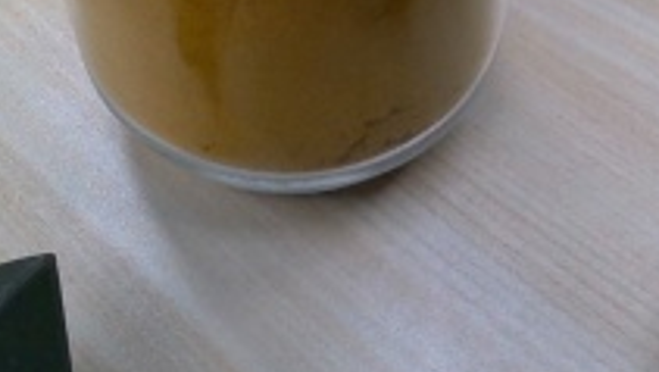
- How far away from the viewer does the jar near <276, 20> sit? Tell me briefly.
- It's roughly 106 millimetres from the lens.
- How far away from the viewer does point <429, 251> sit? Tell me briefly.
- It's roughly 142 millimetres from the lens.
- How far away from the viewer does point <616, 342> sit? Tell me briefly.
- It's roughly 131 millimetres from the lens.
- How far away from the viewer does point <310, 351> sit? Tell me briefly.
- It's roughly 132 millimetres from the lens.
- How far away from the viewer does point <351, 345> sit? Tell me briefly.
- It's roughly 132 millimetres from the lens.
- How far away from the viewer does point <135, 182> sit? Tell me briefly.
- It's roughly 152 millimetres from the lens.
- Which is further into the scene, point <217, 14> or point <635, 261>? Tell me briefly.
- Point <635, 261>.
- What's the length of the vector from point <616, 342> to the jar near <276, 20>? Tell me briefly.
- About 89 millimetres.
